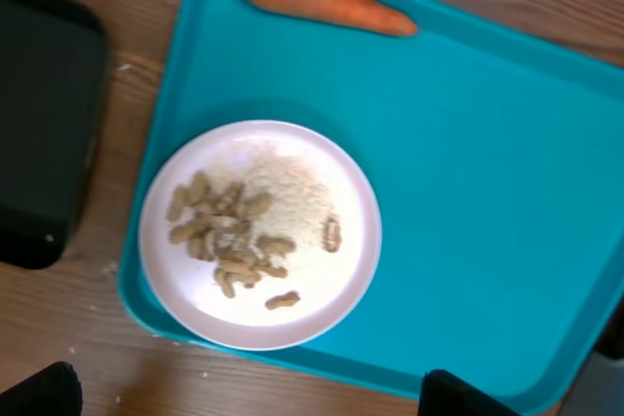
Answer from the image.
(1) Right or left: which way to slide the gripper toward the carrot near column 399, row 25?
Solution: Right.
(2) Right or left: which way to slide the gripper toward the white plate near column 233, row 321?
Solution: Left.
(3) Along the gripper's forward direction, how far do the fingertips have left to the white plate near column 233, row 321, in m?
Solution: 0.223 meters.
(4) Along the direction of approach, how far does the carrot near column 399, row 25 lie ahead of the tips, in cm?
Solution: 25.6 centimeters.
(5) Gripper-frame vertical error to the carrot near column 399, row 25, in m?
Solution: Up: 0.075 meters.
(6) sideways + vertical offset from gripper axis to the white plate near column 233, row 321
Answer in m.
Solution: Left: 0.015 meters, then down: 0.153 meters.
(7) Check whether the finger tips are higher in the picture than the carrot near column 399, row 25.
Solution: No.
